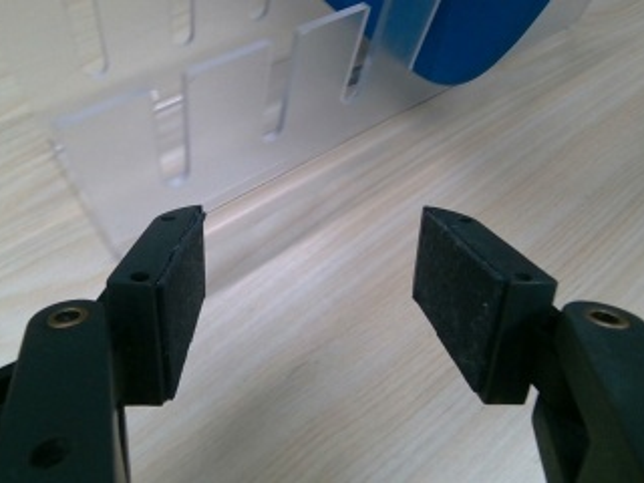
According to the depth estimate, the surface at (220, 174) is 16 centimetres from the camera.
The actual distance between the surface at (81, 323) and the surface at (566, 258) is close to 19 centimetres.
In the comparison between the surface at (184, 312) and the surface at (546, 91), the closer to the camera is the surface at (184, 312).
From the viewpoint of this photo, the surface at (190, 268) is 9 centimetres away.
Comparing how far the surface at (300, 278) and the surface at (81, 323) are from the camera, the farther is the surface at (300, 278).
